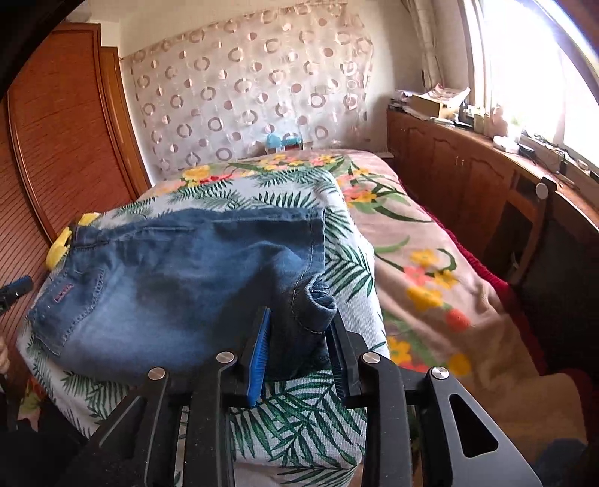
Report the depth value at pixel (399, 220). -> ~71.8 centimeters
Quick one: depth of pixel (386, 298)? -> ~49.6 centimeters
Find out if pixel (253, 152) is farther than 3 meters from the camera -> nope
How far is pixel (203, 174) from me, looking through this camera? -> ~127.0 centimeters
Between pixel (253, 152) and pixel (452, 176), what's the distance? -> ~168.1 centimeters
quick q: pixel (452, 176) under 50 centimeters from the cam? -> nope
